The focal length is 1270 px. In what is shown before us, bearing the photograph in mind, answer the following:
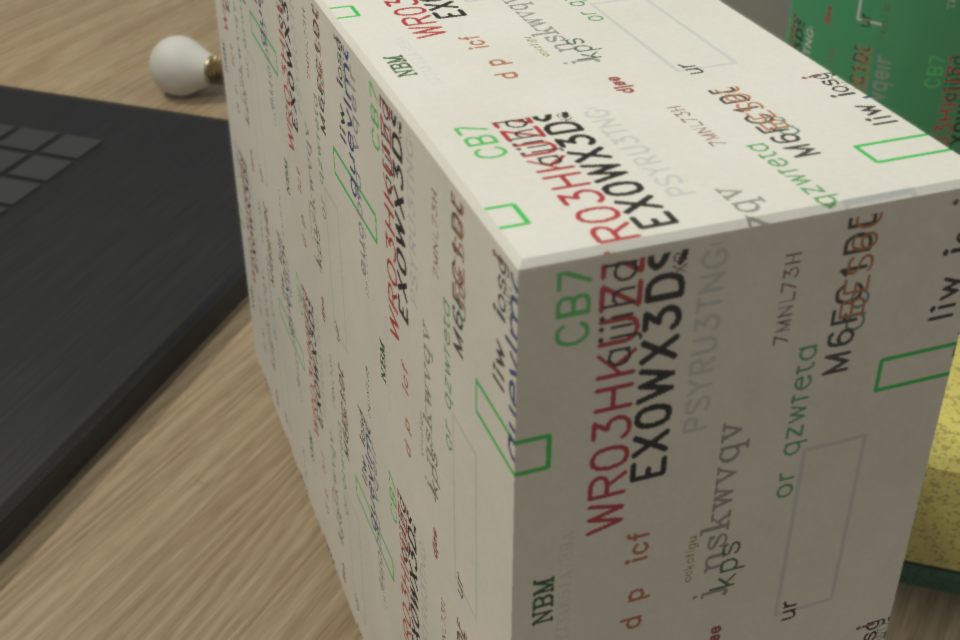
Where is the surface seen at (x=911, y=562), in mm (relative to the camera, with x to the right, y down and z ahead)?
(100, 56, 297)

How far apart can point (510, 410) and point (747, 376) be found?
1.19 inches

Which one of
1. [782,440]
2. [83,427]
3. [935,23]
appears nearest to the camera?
[782,440]

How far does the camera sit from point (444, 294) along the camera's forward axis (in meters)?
0.164

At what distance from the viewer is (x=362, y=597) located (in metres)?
0.272

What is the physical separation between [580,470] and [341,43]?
3.13 inches

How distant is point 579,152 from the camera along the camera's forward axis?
15.6cm

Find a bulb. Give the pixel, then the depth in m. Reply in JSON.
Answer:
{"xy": [184, 66], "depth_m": 0.526}

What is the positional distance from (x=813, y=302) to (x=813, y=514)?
3.6cm

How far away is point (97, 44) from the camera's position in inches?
23.33

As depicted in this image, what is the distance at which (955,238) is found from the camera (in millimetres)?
154

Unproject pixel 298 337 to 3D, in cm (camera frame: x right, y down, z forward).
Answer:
(-4.1, 0.4, 29.0)

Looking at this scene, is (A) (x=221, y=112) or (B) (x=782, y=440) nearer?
(B) (x=782, y=440)

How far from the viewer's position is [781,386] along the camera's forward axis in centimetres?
15.7

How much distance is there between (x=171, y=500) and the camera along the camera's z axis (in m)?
0.324

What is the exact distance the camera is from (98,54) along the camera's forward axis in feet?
1.909

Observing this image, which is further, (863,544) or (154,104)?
(154,104)

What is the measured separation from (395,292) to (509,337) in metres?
0.051
